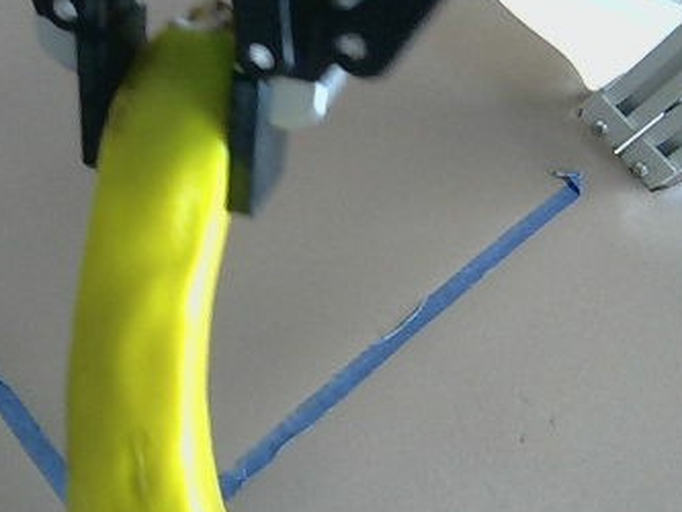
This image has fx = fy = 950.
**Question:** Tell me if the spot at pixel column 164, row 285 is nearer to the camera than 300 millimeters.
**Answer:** yes

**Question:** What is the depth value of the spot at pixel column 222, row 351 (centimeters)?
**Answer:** 42.0 centimeters

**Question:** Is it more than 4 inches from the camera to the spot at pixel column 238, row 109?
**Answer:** yes

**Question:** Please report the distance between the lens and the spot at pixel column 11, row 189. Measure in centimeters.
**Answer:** 41.0 centimeters

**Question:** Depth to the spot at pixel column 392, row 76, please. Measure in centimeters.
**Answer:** 54.0 centimeters

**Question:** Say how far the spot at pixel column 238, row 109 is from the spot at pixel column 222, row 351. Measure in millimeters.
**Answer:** 259 millimeters

